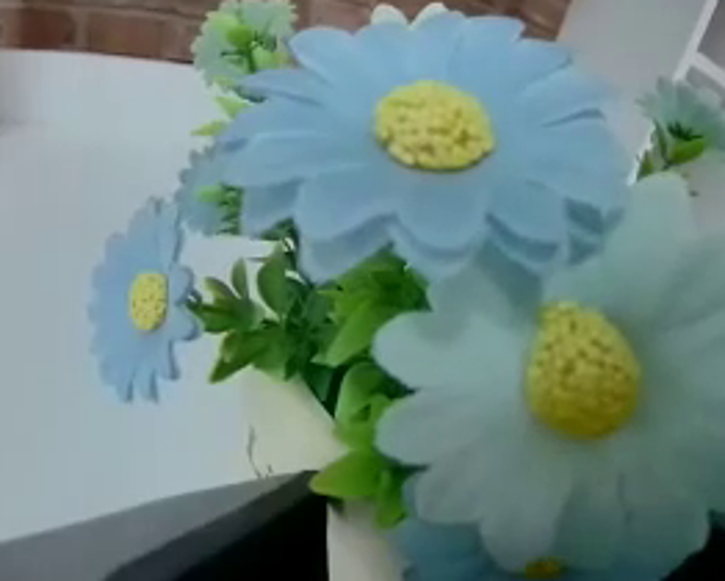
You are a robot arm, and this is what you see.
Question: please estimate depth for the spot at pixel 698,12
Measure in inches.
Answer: 10.1

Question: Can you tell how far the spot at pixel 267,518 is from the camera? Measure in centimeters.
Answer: 10.4

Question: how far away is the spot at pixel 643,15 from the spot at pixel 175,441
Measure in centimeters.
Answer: 53.6

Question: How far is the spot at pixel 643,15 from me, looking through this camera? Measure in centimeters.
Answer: 32.4

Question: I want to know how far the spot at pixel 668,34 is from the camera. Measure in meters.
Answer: 0.295

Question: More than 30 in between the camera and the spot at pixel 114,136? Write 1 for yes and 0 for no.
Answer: 0

